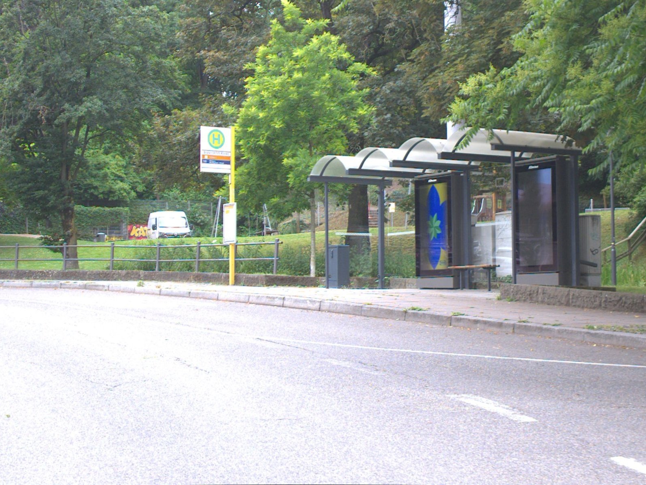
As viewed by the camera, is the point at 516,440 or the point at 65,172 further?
the point at 65,172

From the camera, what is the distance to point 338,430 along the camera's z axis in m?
10.2

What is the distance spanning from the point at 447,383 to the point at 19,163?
28523 millimetres

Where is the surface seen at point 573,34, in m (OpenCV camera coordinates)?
(3.09, -2.55, 17.14)

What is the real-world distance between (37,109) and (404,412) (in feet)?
96.4

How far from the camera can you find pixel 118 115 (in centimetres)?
3738

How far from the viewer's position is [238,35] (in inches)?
1748

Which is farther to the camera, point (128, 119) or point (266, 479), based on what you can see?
point (128, 119)

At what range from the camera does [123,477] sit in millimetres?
8460

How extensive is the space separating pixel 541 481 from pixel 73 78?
30377 millimetres

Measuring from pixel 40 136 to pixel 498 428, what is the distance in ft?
105

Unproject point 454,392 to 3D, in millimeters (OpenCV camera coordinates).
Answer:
(1144, 1291, 12028)

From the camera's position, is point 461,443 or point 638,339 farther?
point 638,339

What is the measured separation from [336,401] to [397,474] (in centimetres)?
296

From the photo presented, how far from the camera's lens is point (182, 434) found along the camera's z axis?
10081mm

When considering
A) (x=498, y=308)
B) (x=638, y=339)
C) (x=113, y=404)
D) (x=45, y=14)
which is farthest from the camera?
(x=45, y=14)

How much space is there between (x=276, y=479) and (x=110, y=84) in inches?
1242

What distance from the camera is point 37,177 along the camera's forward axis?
1532 inches

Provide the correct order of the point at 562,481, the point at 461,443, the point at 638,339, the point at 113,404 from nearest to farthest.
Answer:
the point at 562,481, the point at 461,443, the point at 113,404, the point at 638,339

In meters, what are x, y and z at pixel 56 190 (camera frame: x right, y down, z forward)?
(-7.50, -1.44, 38.75)

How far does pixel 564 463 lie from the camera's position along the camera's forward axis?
8.78m

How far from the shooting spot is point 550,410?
36.2ft

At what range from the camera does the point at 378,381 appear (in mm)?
12801
